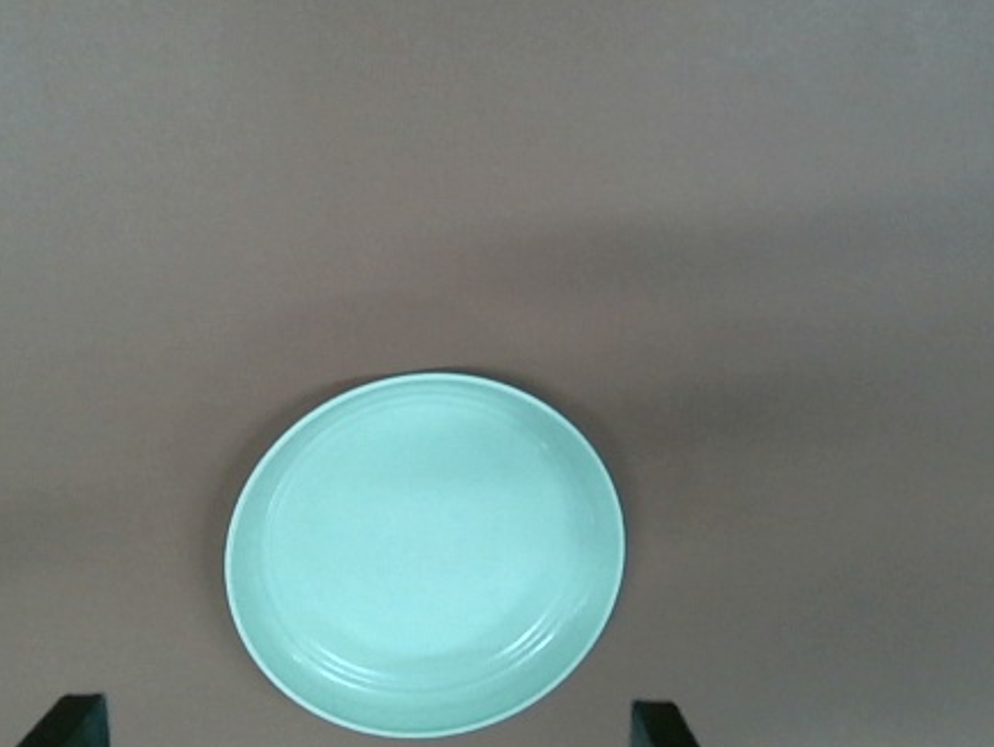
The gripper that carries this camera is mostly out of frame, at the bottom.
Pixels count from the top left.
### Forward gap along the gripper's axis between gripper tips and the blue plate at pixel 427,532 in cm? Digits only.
29.0

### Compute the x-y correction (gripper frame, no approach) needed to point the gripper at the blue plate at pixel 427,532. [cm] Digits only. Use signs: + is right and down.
(+0.9, +4.3)

